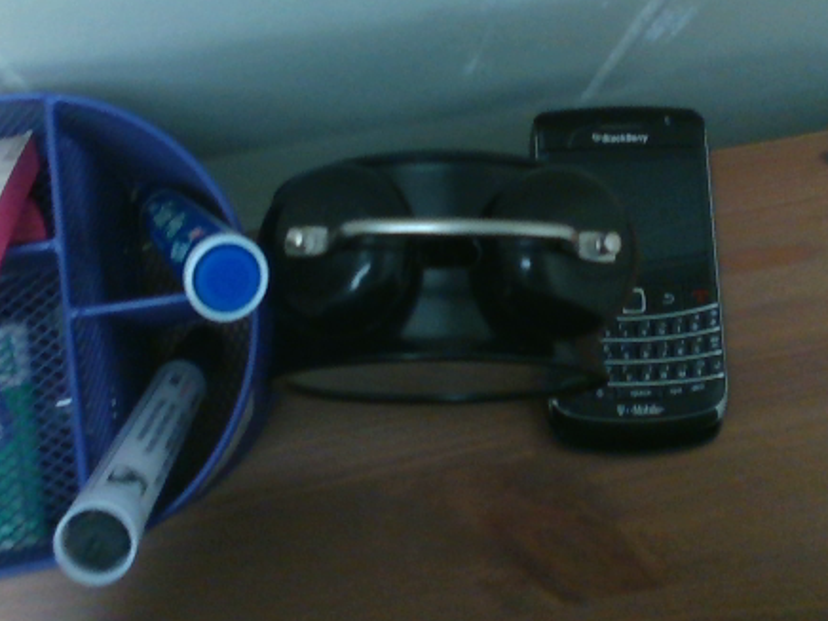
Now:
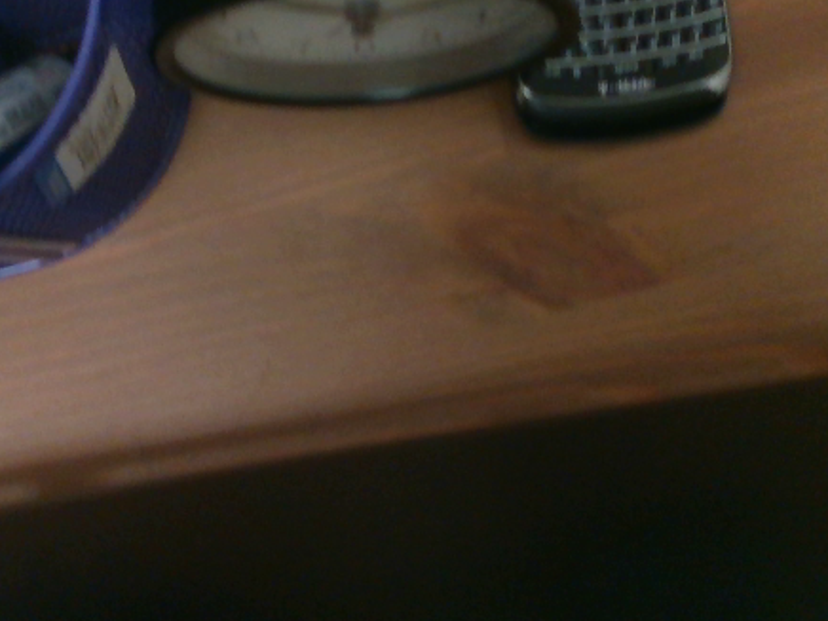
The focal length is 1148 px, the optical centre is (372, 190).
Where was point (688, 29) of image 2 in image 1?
[692, 364]
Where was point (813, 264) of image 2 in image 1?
[790, 574]
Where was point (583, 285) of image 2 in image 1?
[596, 577]
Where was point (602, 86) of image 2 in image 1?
[620, 408]
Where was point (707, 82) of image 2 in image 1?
[707, 411]
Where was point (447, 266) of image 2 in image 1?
[481, 551]
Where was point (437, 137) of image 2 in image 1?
[479, 437]
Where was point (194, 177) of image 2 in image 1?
[273, 456]
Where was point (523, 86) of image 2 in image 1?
[554, 402]
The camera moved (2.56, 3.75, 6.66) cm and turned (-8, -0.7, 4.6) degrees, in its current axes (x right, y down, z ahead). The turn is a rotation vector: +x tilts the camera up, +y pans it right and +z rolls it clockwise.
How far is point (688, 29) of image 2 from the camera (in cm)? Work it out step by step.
Same point in image 1: (692, 364)
Lens distortion: small
With the camera's turn undone = (692, 364) rotated by (8, 0.7, -4.6) degrees = (710, 176)
Shift in y = 176 - 29 = 147 px
Pixels from centre = 176 - 190 = -14 px
Depth = (focal length · move down - pixels from centre · move ahead) / shift = (1148 · 3.75 - (-14) · 6.66) / 147 = (4305 - (-93.24)) / 147 = 4398.24 / 147 = 29.9 cm
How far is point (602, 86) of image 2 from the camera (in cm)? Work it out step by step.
Same point in image 1: (620, 408)
Lens distortion: small
With the camera's turn undone = (620, 408) rotated by (8, 0.7, -4.6) degrees = (641, 225)
Shift in y = 225 - 86 = 139 px
Pixels from centre = 225 - 190 = 35 px
Depth = (focal length · move down - pixels from centre · move ahead) / shift = (1148 · 3.75 - 35 · 6.66) / 139 = (4305 - 233.1) / 139 = 4071.9 / 139 = 29.3 cm
